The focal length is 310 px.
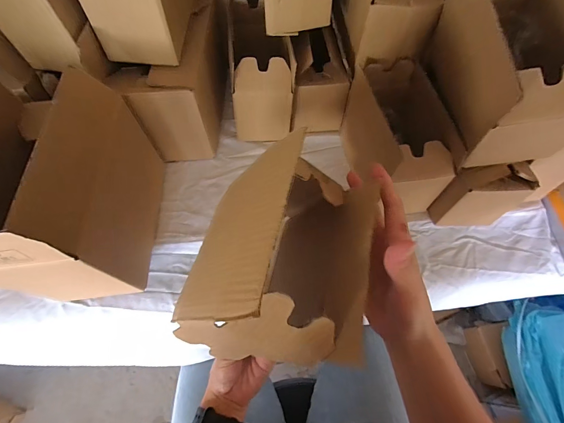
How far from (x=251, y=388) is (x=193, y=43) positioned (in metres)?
0.483

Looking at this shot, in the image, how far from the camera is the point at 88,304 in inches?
17.84

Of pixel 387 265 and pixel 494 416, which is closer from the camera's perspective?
pixel 387 265

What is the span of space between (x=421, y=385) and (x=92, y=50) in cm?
53.4

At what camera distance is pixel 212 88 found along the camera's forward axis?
52.5 centimetres

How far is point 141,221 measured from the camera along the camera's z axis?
442 millimetres

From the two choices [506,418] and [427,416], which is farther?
[506,418]

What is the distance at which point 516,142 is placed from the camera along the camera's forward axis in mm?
362

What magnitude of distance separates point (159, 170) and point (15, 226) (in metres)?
0.267

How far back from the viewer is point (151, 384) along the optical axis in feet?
3.060

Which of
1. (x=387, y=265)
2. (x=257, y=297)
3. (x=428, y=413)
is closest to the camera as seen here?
(x=257, y=297)

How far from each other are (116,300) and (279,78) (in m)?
0.417

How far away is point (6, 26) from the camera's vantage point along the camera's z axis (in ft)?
1.227

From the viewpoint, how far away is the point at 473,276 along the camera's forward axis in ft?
1.608

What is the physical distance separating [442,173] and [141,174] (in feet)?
1.393

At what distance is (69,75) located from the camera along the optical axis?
13.49 inches

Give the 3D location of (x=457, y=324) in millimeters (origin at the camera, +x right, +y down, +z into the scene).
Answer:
(581, 376, 1020)

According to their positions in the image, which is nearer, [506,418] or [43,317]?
[43,317]

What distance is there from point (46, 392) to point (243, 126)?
3.290ft

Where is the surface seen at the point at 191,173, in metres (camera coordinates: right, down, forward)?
(-0.162, -0.067, 0.542)

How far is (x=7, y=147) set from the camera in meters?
0.379

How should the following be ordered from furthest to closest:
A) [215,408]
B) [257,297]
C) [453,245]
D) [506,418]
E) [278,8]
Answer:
[506,418] > [453,245] > [278,8] > [215,408] > [257,297]

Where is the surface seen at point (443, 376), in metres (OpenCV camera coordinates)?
(0.142, 0.145, 0.269)
